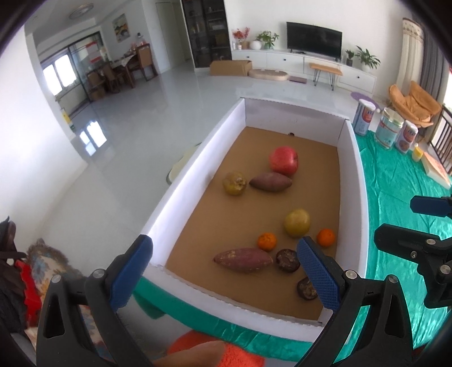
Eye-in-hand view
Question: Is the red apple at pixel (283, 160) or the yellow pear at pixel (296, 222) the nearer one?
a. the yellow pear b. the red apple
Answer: a

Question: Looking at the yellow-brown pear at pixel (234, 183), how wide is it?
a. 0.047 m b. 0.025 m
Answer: a

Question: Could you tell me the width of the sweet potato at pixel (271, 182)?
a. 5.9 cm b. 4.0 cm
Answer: b

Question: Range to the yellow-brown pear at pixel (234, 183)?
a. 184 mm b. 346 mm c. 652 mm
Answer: b

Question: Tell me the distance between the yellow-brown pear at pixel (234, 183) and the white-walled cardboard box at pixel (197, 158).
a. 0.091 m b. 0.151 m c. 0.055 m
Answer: a

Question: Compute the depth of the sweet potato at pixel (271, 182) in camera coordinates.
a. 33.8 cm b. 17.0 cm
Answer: a

